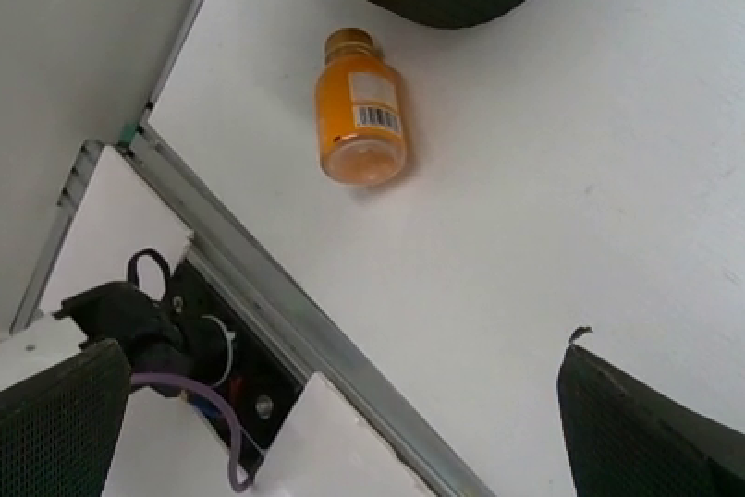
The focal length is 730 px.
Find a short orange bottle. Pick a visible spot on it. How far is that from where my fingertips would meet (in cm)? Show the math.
Where the fingertips would meet: pixel (341, 356), depth ≈ 14.9 cm
Short orange bottle: pixel (365, 132), depth ≈ 50.1 cm
Ahead = object depth - fingertip depth = 50.1 - 14.9 = 35.2 cm
Right of the fingertips ≈ 0.2 cm
Down from the fingertips ≈ -11.6 cm
Distance = sqrt(ahead^2 + right^2 + down^2) = sqrt(35.2^2 + 0.2^2 + (-11.6)^2) = 37.1 cm
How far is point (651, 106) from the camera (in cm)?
44.7
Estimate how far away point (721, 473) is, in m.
0.082
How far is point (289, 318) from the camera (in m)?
0.625
